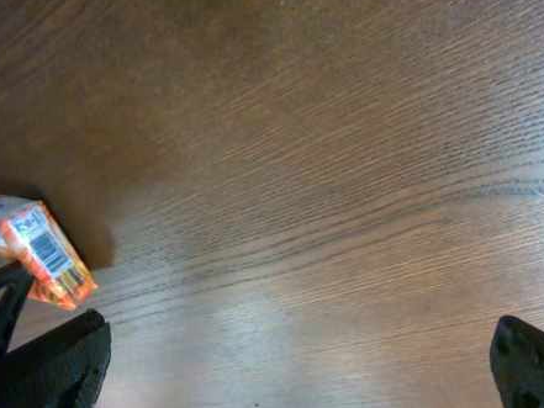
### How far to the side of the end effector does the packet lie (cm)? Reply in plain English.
Probably 17.4 centimeters left.

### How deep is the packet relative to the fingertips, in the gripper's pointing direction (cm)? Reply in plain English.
13.8 centimeters more.

